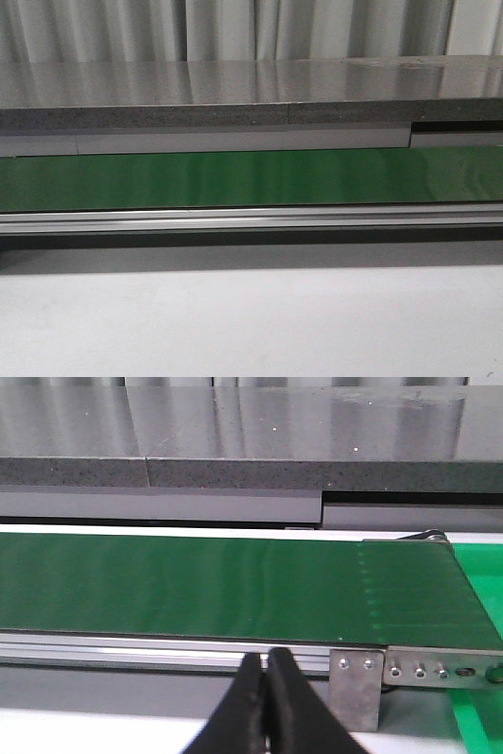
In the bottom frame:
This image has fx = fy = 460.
By how much does the camera's distance to the metal bracket @ (356, 688) exceed its distance to the point at (328, 751)? Give it in cm. Number only.
23.2

Judging from the image, how far is the point at (110, 492) from the metal bracket @ (356, 688)? Give it in cm. Number only.
44.2

From this vantage point, how far off is the point at (326, 378)? Give it in cm. Number only.
113.7

